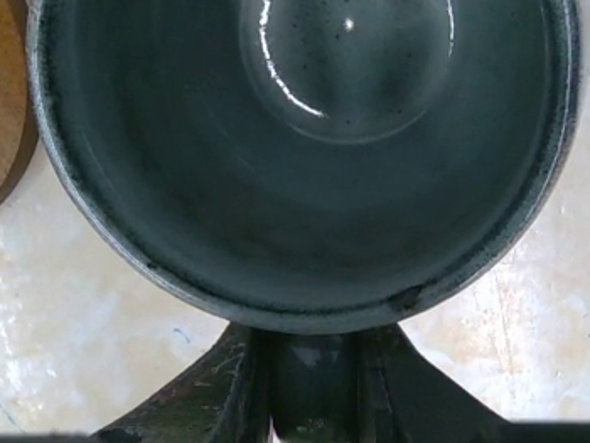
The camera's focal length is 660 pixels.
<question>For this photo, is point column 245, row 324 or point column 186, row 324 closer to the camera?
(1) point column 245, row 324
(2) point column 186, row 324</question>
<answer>1</answer>
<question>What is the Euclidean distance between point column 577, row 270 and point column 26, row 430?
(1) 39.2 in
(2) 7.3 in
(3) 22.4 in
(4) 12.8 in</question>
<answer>2</answer>
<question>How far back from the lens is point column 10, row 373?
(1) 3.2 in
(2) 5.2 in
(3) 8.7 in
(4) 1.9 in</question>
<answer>3</answer>
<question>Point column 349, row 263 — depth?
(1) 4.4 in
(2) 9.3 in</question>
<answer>1</answer>
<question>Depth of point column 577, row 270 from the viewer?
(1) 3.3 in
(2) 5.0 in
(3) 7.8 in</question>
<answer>3</answer>
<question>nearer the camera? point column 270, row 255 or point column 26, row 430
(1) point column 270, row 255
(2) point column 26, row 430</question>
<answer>1</answer>
